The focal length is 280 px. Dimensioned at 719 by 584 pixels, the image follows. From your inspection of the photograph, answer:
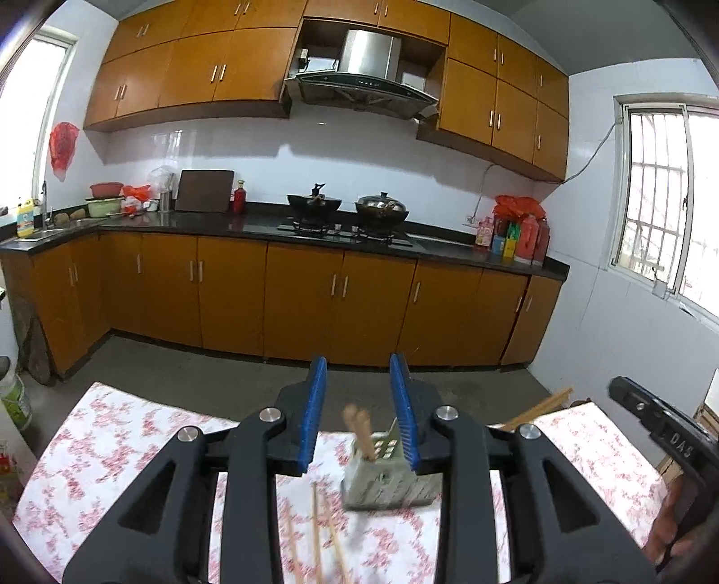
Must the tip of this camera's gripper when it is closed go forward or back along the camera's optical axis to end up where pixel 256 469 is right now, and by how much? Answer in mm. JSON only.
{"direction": "back", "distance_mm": 73}

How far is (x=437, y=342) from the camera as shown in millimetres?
1580

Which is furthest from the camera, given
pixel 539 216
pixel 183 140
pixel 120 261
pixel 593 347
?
pixel 539 216

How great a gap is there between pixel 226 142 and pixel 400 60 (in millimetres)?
1342

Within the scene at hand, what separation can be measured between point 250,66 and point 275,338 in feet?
5.091

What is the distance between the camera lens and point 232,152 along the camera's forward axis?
154.6 centimetres

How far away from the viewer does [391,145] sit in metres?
1.674

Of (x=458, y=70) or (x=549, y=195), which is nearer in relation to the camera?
(x=458, y=70)

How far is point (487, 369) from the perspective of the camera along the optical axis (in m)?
1.772

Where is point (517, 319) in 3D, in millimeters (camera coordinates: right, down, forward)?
(1037, 180, 1591)

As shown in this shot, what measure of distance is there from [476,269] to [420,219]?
609mm

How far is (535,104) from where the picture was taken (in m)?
1.292

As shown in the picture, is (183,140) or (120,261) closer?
(120,261)

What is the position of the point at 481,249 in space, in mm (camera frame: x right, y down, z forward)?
(881, -304, 1834)

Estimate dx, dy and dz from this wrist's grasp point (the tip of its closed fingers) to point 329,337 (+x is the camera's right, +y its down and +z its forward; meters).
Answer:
(-0.159, 0.208, 1.345)

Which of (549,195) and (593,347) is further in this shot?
(549,195)

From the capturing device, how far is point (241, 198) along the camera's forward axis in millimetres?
1604

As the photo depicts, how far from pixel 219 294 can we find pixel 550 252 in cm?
221.7

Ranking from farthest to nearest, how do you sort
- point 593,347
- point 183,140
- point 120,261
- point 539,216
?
point 539,216
point 183,140
point 593,347
point 120,261

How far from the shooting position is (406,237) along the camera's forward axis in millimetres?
1673

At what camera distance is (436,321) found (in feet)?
5.009

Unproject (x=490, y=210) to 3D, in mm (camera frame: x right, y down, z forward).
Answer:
(1008, -623, 1899)

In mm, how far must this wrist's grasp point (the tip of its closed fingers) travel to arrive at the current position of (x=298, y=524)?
287

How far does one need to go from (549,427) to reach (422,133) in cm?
174.2

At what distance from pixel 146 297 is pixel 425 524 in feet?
5.429

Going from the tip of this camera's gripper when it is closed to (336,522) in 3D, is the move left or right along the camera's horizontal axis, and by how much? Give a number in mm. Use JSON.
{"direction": "left", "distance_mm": 27}

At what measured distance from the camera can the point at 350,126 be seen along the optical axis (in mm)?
1600
